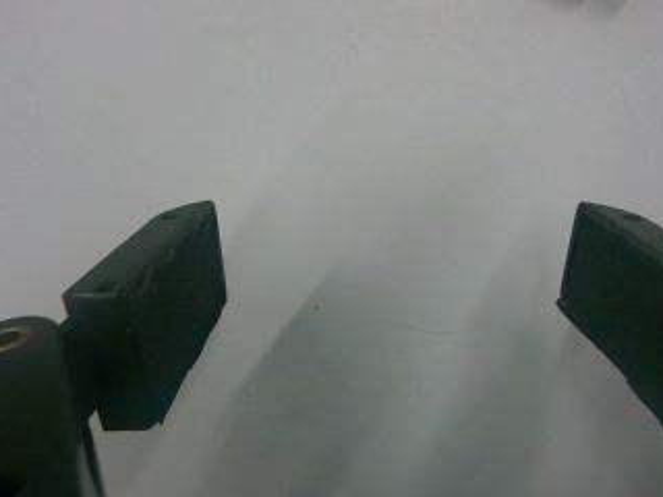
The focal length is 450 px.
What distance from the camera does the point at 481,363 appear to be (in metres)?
0.107

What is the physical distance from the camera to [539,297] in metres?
0.113

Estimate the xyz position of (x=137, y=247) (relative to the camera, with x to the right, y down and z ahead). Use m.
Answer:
(-0.034, 0.000, 0.081)

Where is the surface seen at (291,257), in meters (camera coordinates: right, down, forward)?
(-0.011, 0.003, 0.128)

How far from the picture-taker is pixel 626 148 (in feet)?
0.429

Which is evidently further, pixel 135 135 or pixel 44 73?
pixel 44 73

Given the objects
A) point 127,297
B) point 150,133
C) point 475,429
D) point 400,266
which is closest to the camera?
point 127,297

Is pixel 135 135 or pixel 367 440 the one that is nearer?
pixel 367 440

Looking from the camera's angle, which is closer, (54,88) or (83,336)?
(83,336)

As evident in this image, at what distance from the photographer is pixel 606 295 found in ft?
0.267

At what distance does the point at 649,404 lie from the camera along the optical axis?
0.072 meters

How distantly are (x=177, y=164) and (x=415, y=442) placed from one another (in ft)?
0.364

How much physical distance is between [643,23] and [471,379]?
0.483 ft

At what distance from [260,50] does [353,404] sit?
0.134m

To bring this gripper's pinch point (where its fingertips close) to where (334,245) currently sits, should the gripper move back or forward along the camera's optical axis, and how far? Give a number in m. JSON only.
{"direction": "forward", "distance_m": 0.021}

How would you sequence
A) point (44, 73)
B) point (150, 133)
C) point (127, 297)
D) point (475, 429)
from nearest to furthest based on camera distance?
point (127, 297)
point (475, 429)
point (150, 133)
point (44, 73)

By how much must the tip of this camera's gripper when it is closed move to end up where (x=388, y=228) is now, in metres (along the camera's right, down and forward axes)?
(0.003, -0.001, 0.022)

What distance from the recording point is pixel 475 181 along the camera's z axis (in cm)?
13.2

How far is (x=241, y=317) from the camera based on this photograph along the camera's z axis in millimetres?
122

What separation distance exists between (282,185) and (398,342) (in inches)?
2.39

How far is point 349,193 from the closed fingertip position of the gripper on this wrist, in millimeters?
32

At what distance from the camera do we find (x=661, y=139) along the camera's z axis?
0.427 ft

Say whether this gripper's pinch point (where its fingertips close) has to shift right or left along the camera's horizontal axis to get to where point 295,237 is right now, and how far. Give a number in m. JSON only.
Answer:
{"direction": "left", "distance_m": 0.024}

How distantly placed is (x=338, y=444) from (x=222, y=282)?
4.5cm

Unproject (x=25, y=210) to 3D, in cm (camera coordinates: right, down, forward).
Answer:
(-9.6, -1.2, 14.9)

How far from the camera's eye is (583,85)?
0.474 ft
